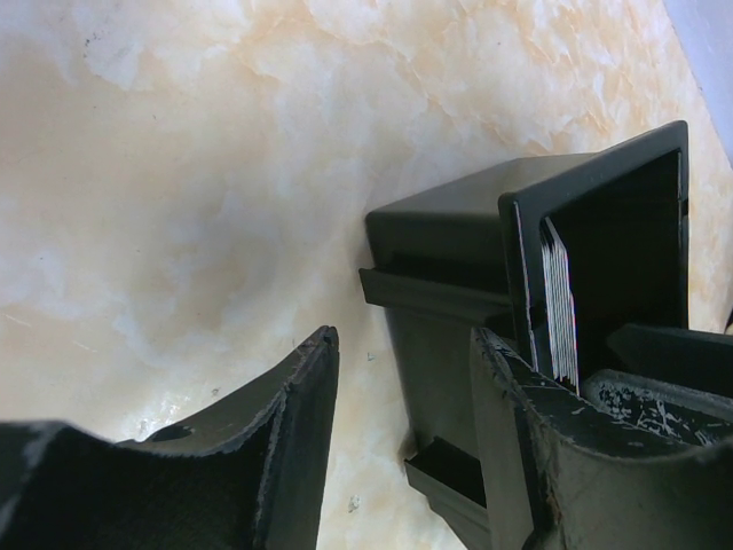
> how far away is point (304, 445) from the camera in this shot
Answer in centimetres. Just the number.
9.6
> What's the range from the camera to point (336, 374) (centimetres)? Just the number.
13.4
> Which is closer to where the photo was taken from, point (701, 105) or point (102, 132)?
point (102, 132)
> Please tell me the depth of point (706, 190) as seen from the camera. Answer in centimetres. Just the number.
42.8
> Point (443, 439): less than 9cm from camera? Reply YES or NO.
NO
